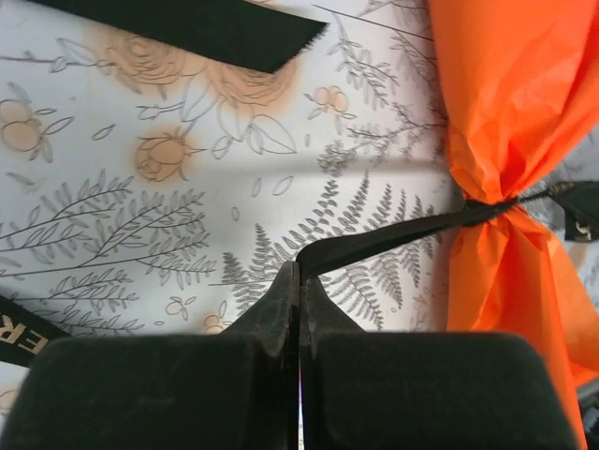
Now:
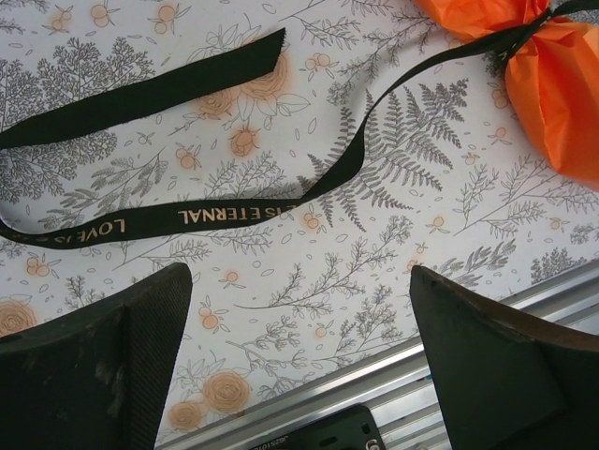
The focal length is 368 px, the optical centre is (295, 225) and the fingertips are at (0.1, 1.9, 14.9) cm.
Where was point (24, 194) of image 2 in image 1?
out of view
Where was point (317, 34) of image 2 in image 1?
[349, 62]
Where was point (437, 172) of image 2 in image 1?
[386, 307]
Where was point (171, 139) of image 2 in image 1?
[3, 69]
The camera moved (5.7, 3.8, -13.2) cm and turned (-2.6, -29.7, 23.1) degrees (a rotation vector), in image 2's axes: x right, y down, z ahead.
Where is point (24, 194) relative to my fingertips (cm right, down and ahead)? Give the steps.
In image 1: out of view, so can't triangulate
Depth ~ 27.7 cm
Right of the camera ~ -20.7 cm
Down from the camera ~ -2.4 cm
From the fingertips = (right, down, depth) - fingertips = (-20.7, -2.4, 27.7) - (0.1, 1.9, 14.9) = (-20.8, -4.3, 12.8) cm
Is that point where the fingertips would close? no
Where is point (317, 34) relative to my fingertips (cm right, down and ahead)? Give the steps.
In image 1: (349, 62)
Lens distortion: small
With the camera's turn undone = (349, 62) rotated by (2.6, 29.7, -23.1) degrees = (482, -45)
Parallax in x = 482 - 317 = 165 px
Pixels from centre = 482 - 295 = 187 px
Depth = (focal length * move right - pixels from centre * move ahead) / parallax = (368 * 5.7 - 187 * (-13.2)) / 165 = (2097.6 - (-2468.4)) / 165 = 4566 / 165 = 27.7 cm
Right of the camera = (x - centre x) * depth / focal length = (317 - 295) * 27.7 / 368 = 1.7 cm
Down from the camera = (y - centre y) * depth / focal length = (34 - 225) * 27.7 / 368 = -14.4 cm
From the fingertips = (right, down, depth) - fingertips = (1.7, -14.4, 27.7) - (0.1, 1.9, 14.9) = (1.6, -16.3, 12.8) cm
Is that point where the fingertips would close? no
